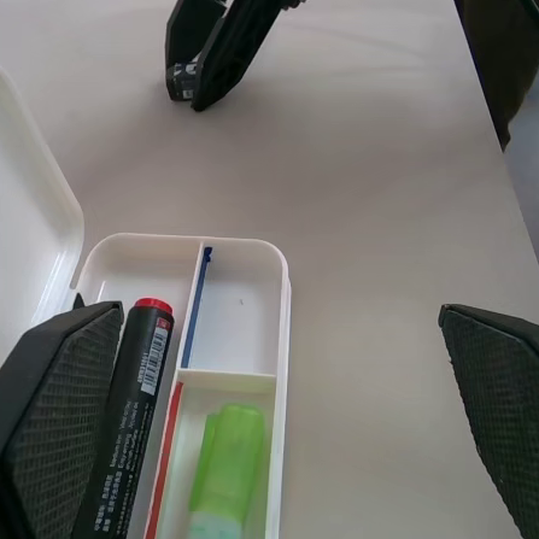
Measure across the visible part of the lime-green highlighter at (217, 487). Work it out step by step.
Real span ~ 1.9 cm
Opposite edges: (194, 483), (252, 495)
Apparent span = sqrt((252 - 194)**2 + (495 - 483)**2) = 59 px
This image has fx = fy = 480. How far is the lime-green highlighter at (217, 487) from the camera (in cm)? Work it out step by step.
Distance = focal length * real span / apparent span = 480 * 1.9 / 59 = 15.5 cm
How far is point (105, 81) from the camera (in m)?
0.297
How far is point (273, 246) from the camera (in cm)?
21.0
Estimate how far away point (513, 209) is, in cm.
22.8
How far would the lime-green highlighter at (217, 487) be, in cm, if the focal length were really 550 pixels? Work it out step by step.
Distance = focal length * real span / apparent span = 550 * 1.9 / 59 = 17.7 cm
